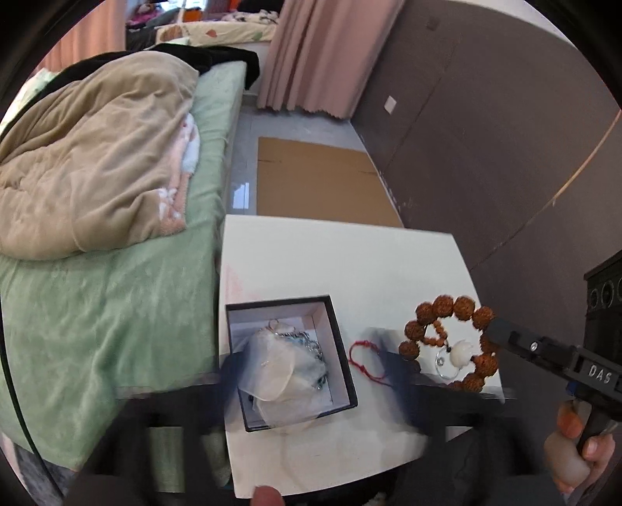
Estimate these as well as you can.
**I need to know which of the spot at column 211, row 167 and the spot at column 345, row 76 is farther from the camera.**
The spot at column 345, row 76

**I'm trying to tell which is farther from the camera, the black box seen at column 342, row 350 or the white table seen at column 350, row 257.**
The white table

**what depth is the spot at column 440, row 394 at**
Roughly 65 mm

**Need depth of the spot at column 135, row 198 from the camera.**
Roughly 252 mm

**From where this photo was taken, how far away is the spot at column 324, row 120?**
Roughly 1479 mm

